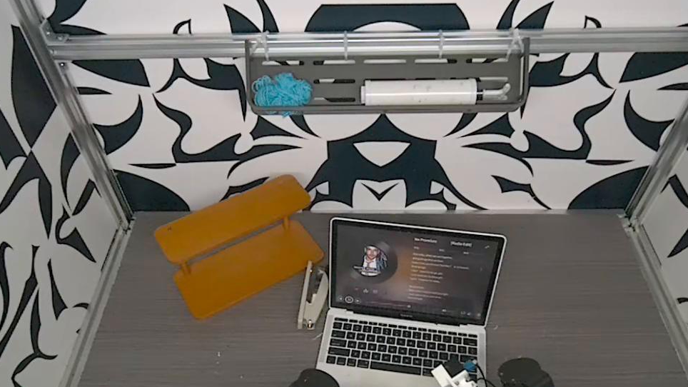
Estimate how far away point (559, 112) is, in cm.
106.9
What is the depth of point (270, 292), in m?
1.08
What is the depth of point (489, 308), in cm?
99.9
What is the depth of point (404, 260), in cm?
96.2
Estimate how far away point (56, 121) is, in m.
1.01
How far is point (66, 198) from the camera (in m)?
1.04
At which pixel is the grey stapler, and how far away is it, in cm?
(315, 285), 107.0 cm
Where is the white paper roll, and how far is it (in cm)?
(450, 95), 91.5 cm
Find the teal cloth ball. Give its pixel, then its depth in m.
(286, 92), 0.921 m
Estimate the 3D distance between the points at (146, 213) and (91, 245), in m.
0.15
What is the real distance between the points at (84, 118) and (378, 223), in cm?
61.5
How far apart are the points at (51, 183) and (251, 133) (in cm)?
38.4
